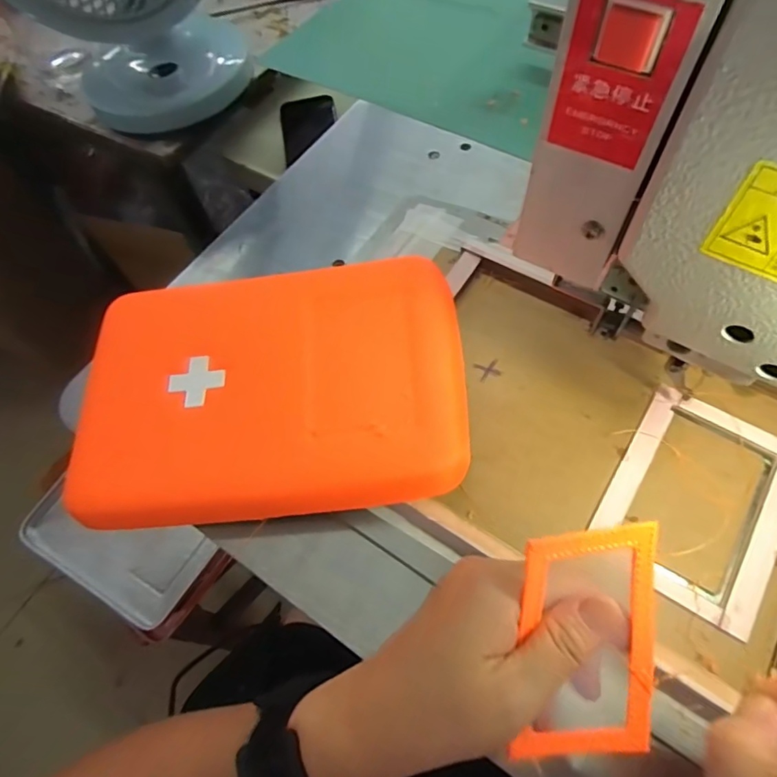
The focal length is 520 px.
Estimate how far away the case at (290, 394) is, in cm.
34.9
